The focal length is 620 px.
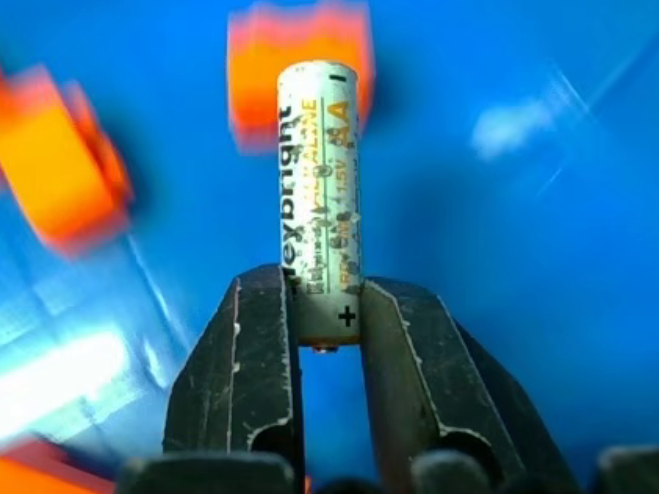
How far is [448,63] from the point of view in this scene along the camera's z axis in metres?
0.170

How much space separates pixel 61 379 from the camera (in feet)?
0.462

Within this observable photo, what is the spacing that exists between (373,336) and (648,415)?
0.079 metres

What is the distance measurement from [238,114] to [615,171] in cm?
9.5

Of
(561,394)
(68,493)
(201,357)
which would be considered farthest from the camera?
(561,394)

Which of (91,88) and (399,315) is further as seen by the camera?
(91,88)

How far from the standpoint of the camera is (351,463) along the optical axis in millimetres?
128

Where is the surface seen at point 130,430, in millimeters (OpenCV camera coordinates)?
(-46, 42, 136)

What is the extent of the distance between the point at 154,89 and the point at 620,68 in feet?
0.408

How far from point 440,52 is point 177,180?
78mm

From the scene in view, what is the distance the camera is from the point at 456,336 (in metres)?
0.079

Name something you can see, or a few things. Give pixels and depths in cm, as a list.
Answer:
- battery (318, 188): 11.0 cm

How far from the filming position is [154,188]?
0.156m

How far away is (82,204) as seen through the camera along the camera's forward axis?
14.0 cm

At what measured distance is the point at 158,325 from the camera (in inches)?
5.69

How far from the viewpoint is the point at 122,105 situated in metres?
0.165

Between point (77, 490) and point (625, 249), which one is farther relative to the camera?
point (625, 249)

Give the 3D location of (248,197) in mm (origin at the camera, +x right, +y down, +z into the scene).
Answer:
(-21, -12, 154)
